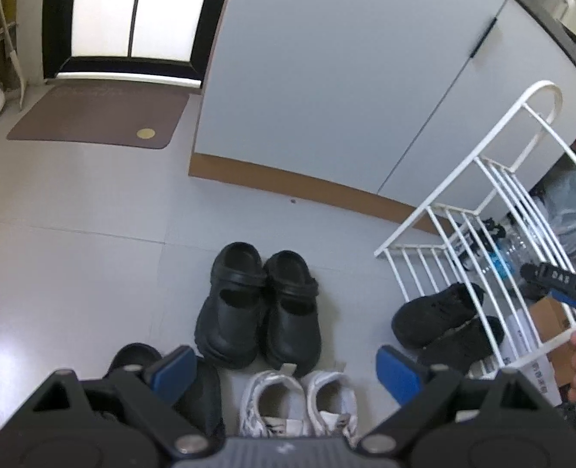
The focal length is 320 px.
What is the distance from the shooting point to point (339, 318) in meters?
0.666

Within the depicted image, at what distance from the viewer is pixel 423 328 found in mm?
601

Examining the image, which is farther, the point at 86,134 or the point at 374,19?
the point at 86,134

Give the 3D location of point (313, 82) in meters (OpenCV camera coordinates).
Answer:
(0.051, -0.310, 0.596)

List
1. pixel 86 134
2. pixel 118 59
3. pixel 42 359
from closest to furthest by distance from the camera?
1. pixel 42 359
2. pixel 86 134
3. pixel 118 59

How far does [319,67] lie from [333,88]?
0.188 feet

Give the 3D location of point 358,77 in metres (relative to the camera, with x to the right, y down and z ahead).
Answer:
(0.142, -0.323, 0.586)

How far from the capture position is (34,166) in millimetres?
652

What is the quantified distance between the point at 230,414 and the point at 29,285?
471mm

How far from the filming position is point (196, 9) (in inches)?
33.68

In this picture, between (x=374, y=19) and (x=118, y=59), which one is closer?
(x=374, y=19)

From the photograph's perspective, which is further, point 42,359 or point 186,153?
point 186,153

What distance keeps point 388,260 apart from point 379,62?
0.510 meters

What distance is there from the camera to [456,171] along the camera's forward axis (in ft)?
2.015

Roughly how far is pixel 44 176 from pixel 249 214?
0.564 metres

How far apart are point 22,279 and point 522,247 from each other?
1304 millimetres

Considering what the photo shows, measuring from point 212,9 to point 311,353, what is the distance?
41.83 inches

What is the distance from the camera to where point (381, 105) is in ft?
2.082

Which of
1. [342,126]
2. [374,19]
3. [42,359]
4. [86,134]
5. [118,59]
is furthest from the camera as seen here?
[118,59]

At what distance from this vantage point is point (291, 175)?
0.800 m

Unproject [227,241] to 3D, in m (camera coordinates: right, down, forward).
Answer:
(-0.134, 0.015, 0.700)

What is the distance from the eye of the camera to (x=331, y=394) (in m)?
0.497

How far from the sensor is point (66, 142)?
740mm
